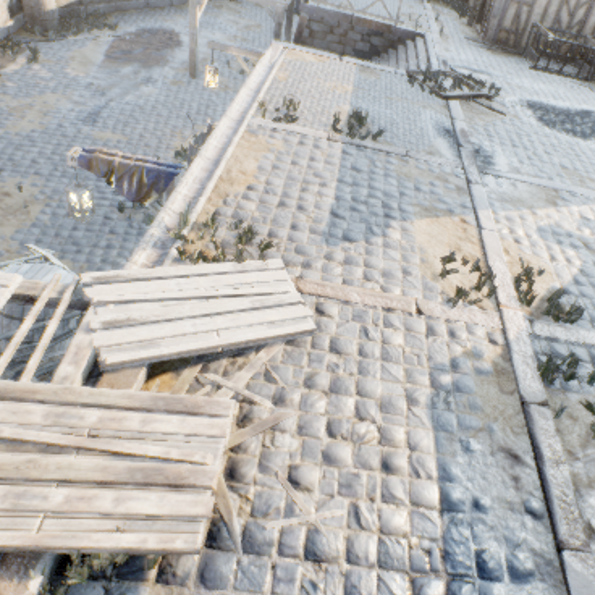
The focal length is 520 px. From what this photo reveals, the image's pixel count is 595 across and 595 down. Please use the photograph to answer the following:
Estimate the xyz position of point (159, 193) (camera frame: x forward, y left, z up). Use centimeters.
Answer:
(818, 202, 159)

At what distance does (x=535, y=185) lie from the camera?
29.0ft

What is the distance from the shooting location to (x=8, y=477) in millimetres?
3819

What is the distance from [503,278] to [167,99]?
13814 millimetres

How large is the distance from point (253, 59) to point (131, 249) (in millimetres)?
5698

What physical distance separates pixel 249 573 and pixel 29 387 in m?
2.17

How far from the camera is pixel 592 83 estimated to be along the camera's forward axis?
14.9 meters

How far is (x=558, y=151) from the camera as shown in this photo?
10.2 m

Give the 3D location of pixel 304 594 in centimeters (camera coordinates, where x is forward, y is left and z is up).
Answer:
(365, -8, -201)

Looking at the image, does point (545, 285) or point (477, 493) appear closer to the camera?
point (477, 493)

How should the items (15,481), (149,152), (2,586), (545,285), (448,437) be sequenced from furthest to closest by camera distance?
1. (149,152)
2. (545,285)
3. (448,437)
4. (15,481)
5. (2,586)

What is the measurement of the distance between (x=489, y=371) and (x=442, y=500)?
5.44 feet

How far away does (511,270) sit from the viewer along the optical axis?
674cm

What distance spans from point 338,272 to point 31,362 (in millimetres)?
3216

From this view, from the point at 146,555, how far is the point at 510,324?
170 inches

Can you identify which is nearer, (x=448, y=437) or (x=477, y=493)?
(x=477, y=493)

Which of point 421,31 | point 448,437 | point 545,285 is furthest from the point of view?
point 421,31

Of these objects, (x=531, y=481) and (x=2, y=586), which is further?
(x=531, y=481)

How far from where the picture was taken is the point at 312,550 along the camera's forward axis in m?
3.86

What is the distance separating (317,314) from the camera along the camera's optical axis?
5683 millimetres

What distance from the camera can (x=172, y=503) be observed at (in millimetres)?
3760

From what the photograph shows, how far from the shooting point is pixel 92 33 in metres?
20.3

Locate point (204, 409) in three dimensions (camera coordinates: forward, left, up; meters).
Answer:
(4.33, 0.70, -0.88)
